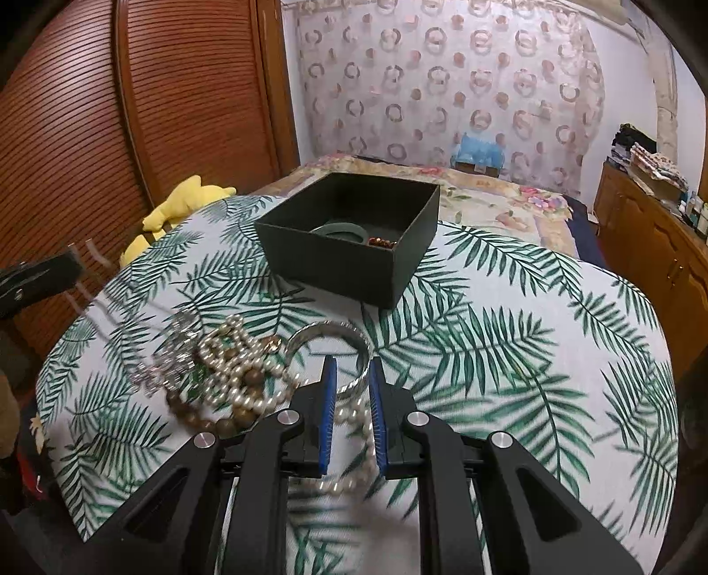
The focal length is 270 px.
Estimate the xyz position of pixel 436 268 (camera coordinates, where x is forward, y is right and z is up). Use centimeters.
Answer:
(24.0, 7.7, 2.8)

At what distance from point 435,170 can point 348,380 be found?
1.321 meters

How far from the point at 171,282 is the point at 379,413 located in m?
0.294

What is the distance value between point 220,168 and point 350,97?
4.403ft

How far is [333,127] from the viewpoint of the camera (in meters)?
1.925

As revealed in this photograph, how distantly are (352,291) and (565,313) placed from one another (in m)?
0.188

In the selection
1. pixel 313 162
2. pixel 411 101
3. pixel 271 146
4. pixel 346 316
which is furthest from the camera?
pixel 411 101

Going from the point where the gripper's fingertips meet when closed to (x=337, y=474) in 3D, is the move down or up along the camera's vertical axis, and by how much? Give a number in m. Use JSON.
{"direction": "down", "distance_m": 0.060}

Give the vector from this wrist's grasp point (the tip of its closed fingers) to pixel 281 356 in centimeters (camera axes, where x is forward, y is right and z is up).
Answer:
(5.8, -5.2, -0.5)

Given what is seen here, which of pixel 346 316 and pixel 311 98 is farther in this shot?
pixel 311 98

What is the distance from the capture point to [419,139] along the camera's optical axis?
1.737 meters

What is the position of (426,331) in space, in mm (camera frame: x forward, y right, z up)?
(191, 53, -24)

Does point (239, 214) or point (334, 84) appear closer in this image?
point (239, 214)

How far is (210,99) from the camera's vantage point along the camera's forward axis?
77.7 cm

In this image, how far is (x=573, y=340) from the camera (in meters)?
0.164

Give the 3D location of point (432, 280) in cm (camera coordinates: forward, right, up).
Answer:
(22.9, 6.9, 1.6)

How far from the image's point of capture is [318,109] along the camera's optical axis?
185.0 cm

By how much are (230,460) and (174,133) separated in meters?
1.108

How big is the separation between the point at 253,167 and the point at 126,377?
1.232m

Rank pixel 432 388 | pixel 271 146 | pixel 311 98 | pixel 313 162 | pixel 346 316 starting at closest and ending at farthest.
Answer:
pixel 432 388, pixel 346 316, pixel 271 146, pixel 313 162, pixel 311 98

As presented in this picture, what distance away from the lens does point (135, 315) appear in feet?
0.770

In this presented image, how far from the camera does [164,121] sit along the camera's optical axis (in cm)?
64.4

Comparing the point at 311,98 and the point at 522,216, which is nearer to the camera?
the point at 522,216

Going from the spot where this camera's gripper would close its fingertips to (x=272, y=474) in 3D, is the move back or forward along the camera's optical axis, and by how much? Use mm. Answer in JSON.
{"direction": "back", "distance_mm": 74}

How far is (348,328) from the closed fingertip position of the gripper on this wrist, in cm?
6.4

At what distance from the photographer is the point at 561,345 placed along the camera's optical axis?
0.537 feet

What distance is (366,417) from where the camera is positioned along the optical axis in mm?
147
